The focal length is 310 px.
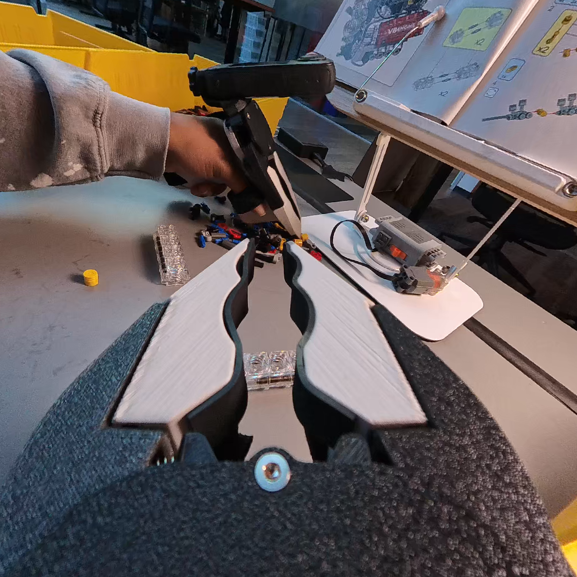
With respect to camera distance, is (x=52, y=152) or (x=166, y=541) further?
(x=52, y=152)

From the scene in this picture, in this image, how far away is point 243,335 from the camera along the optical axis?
24.7cm

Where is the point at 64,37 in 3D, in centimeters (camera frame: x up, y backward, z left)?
(44.4, -50.0, 39.7)

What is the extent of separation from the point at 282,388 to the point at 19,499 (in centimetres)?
18.0

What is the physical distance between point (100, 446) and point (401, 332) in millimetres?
77

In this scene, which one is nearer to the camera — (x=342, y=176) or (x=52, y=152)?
(x=52, y=152)

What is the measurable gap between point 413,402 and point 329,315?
3.3 cm

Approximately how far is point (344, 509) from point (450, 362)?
29.3 centimetres

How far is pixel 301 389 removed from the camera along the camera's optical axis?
7.5 cm

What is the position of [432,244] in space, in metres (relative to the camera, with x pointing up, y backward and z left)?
(0.055, -0.383, -0.175)

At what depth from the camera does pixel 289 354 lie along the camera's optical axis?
0.739 ft

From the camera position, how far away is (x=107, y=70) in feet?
1.32

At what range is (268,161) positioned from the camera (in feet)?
1.07

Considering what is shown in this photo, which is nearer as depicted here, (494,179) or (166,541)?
(166,541)

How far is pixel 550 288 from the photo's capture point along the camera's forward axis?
2257 mm

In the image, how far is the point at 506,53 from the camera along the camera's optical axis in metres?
0.25

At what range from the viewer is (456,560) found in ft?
0.15

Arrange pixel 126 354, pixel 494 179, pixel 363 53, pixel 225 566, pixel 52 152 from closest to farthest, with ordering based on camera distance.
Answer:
pixel 225 566
pixel 126 354
pixel 52 152
pixel 494 179
pixel 363 53

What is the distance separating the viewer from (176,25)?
2.70m

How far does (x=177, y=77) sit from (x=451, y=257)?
58.0 cm

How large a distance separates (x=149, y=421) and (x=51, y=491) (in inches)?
0.71

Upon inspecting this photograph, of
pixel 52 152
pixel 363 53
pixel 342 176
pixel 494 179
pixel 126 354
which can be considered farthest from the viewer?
pixel 342 176

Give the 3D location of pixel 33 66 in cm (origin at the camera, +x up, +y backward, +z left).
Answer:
(17.0, -21.6, 19.5)
